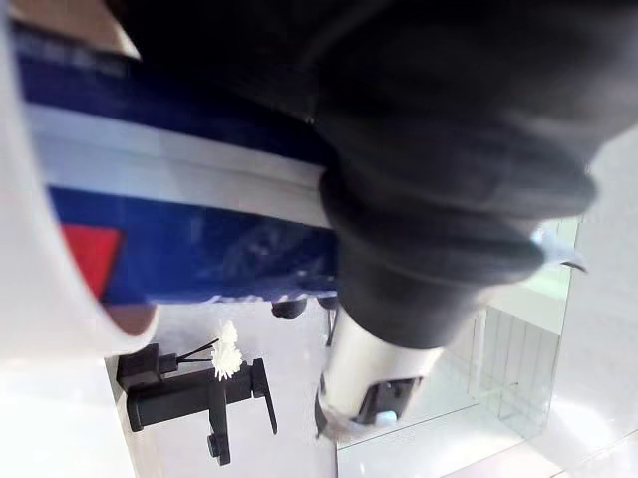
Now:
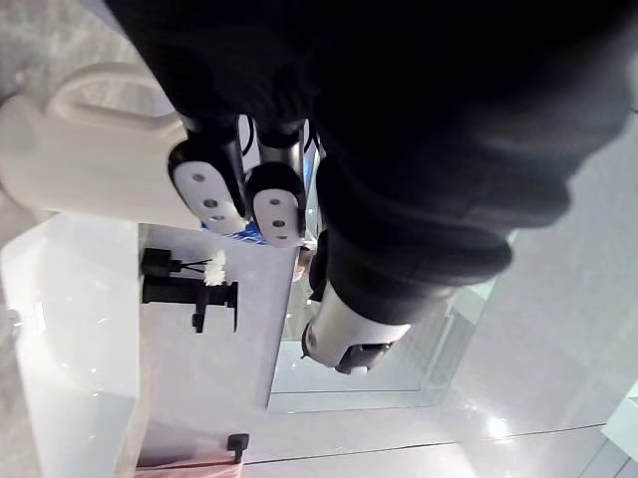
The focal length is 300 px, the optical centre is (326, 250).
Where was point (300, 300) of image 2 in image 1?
hidden
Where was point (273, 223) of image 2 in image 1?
moved
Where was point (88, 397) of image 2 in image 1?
out of view
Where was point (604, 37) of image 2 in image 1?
on the gripper
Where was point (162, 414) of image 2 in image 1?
out of view
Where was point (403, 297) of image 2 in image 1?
on the gripper
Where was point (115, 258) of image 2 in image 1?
[67, 387]
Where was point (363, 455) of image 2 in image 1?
out of view
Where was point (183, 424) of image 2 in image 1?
out of view
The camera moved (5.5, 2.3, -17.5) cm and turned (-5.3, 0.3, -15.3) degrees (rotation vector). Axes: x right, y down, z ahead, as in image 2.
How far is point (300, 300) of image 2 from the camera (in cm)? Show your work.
In image 1: hidden, so can't triangulate
Depth by eye ≈ 73.7 cm
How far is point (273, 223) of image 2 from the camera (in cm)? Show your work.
In image 1: it moved, so can't triangulate
Depth by eye ≈ 11.7 cm
